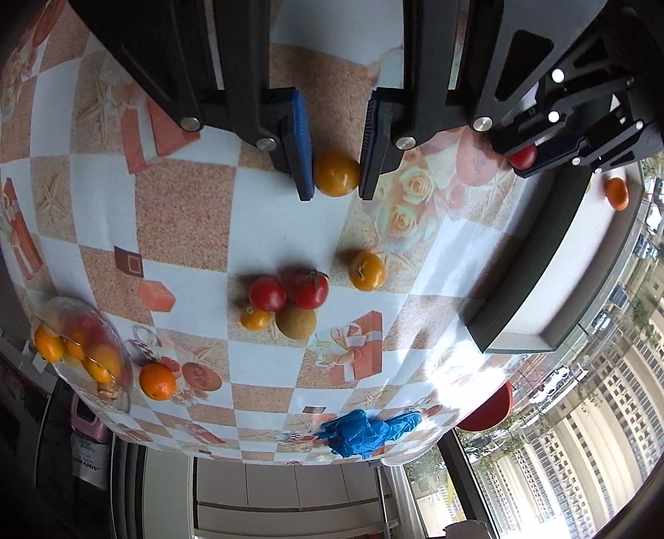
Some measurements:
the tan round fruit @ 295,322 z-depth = 5.9 in
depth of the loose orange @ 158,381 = 6.5 in
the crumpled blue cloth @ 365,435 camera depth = 10.7 in
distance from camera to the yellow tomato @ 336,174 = 4.2 in
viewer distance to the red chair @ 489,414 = 28.1 in
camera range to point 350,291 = 6.8 in
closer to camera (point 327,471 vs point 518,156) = Point 518,156
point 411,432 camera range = 15.3 in
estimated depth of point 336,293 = 6.7 in
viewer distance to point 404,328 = 8.0 in
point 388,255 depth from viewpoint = 6.4 in
